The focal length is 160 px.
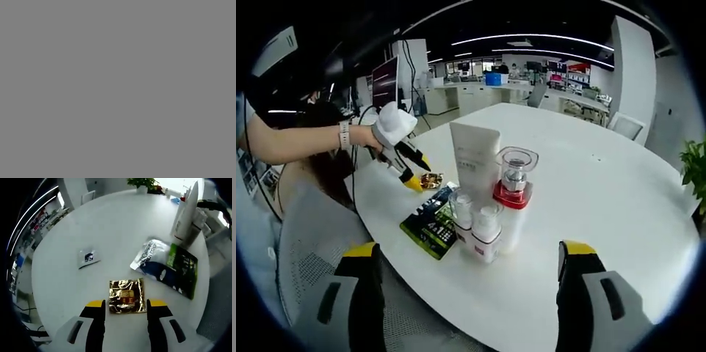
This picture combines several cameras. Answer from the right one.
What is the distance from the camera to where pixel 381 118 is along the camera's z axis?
0.754 feet

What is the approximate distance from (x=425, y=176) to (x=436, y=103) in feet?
11.083

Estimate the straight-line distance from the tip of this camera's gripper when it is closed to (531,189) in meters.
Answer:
0.074

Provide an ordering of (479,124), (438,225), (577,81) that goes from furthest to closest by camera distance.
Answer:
(577,81), (479,124), (438,225)

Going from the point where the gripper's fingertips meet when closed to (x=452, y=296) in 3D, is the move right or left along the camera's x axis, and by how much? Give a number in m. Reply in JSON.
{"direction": "left", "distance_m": 0.035}

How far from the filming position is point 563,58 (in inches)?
124.46

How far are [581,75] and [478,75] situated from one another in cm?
339.8

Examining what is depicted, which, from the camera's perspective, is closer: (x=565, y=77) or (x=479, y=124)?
(x=479, y=124)

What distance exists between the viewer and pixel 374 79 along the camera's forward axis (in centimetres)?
58.1

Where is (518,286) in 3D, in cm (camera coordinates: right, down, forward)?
(6.9, 15.6, 16.9)

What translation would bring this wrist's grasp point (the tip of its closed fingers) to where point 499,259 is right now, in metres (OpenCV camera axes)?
(0.034, 0.073, 0.079)

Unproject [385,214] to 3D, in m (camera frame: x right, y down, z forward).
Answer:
(-0.182, 0.085, 0.295)

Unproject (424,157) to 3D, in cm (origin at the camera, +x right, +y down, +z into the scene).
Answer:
(-11.5, -4.5, 37.9)

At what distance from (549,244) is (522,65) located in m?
5.855

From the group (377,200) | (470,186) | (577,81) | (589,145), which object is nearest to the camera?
(470,186)

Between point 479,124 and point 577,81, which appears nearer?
point 479,124

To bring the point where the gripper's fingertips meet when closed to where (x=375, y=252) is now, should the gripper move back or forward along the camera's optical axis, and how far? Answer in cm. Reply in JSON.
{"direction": "back", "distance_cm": 4.7}

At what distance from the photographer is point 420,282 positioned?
182mm

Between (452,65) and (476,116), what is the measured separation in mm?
5227

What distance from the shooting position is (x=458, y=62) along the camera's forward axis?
4.446 metres

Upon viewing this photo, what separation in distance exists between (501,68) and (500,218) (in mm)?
5748

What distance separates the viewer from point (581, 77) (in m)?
2.935

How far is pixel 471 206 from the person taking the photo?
0.510ft

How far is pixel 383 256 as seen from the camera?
21.5 cm

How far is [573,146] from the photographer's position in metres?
0.480

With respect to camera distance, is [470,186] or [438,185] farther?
[438,185]

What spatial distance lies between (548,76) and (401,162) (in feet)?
15.927
